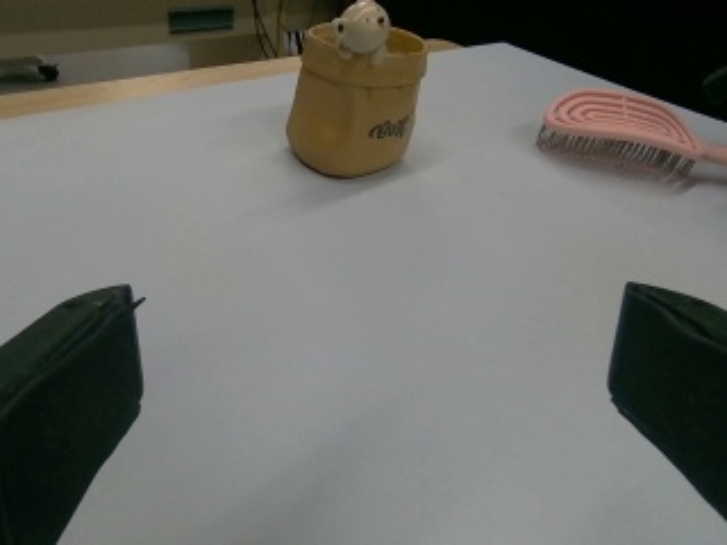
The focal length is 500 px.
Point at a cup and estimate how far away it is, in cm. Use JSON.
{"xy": [357, 101], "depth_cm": 28.7}
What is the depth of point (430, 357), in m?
0.210
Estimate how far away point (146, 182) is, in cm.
29.1
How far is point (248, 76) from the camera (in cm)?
48.0
